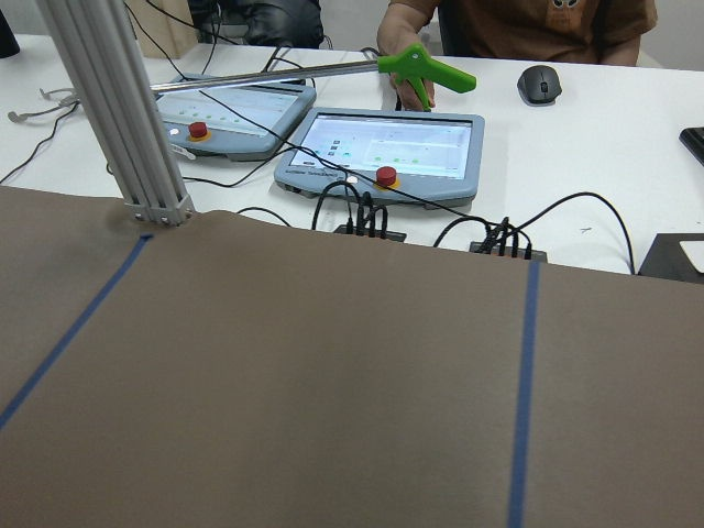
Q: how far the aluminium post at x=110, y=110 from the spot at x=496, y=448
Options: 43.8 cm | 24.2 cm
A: 43.8 cm
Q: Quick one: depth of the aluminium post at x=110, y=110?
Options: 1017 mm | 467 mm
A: 467 mm
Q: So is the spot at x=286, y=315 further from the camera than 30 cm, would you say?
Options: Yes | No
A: Yes
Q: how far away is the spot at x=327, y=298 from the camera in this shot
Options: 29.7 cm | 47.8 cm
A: 47.8 cm
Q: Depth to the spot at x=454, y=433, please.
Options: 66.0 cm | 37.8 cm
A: 37.8 cm
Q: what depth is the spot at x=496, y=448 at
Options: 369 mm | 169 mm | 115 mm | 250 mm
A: 369 mm
